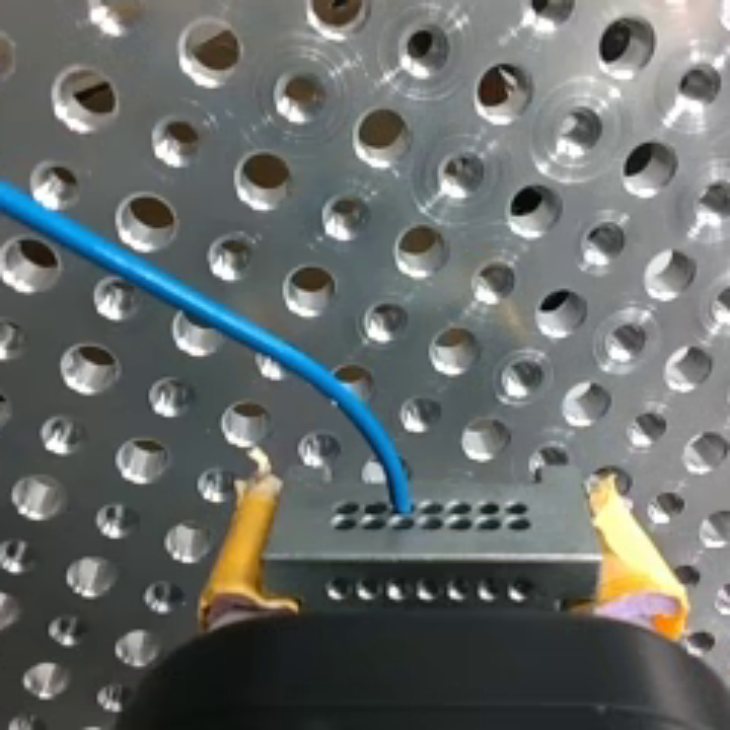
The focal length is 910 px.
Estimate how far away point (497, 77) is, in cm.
14.6
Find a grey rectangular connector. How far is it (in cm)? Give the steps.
Position in the image: (494, 545)
Opposite edges: (268, 542), (594, 537)
Size in the image = √((594 − 268)² + (542 − 537)²) = 326 px
Physical size ≈ 4.0 cm
Distance from the camera = focal length × physical size / size in the image = 910 × 4.0 / 326 = 11.2 cm
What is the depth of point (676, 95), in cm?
14.8
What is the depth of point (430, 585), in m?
0.112
